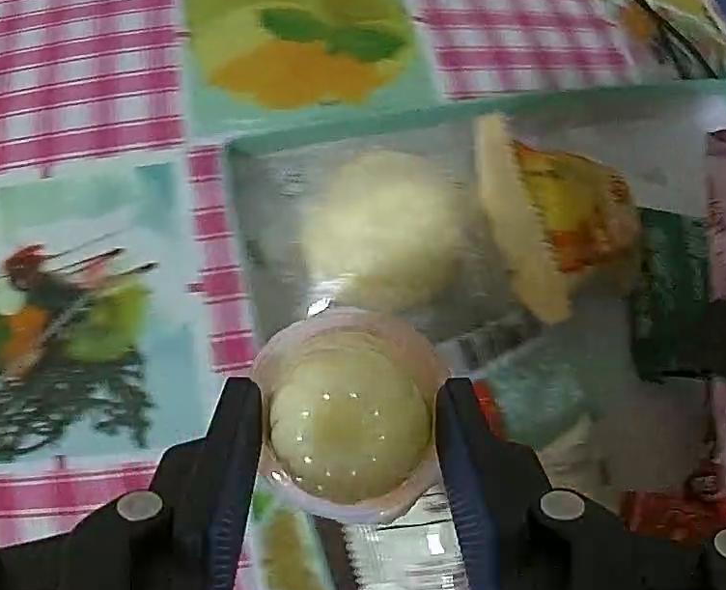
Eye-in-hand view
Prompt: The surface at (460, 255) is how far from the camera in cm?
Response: I'd estimate 19.6 cm.

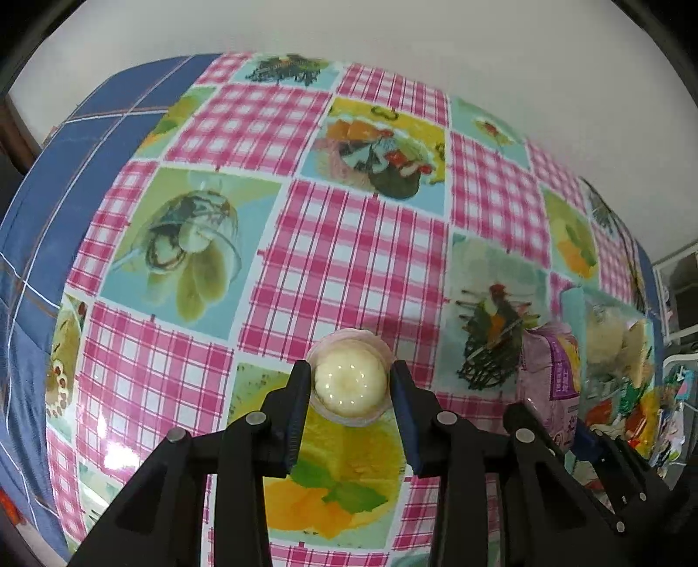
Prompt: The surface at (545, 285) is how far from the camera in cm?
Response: I'd estimate 19.9 cm.

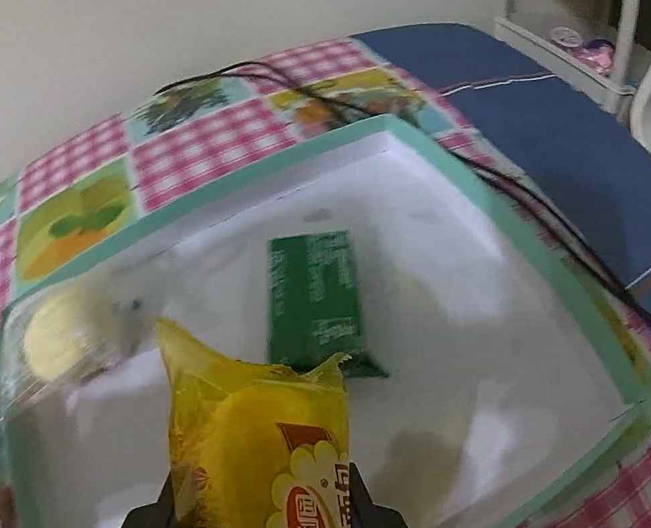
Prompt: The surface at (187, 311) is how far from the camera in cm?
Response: I'd estimate 21.8 cm.

